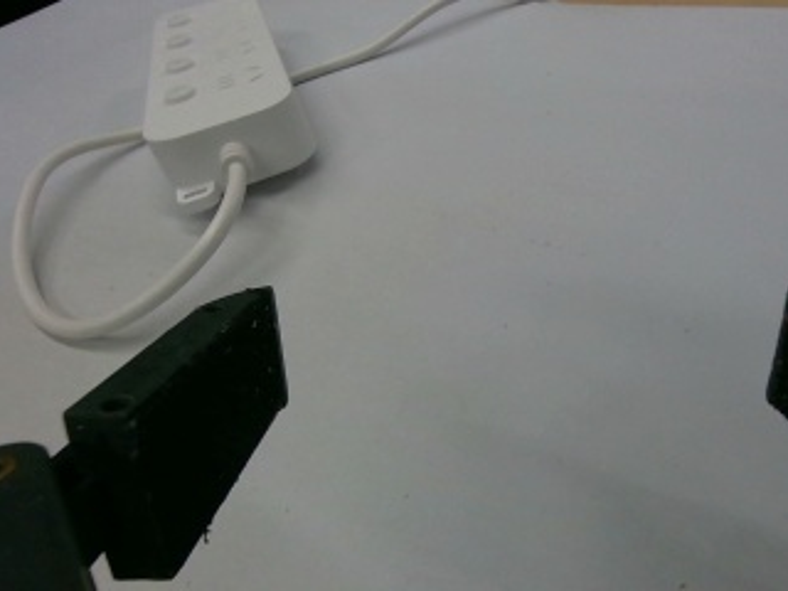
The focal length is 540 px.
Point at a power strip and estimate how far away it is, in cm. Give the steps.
Position in the image: (222, 102)
Endpoints: (143, 129), (284, 69)
Apparent size = √((284 - 143)² + (129 - 69)²) = 153 px
Real size ≈ 7.1 cm
Depth = focal length · real size / apparent size = 540 · 7.1 / 153 = 25.1 cm
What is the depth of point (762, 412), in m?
0.15
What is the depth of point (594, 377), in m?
0.17
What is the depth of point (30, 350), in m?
0.21
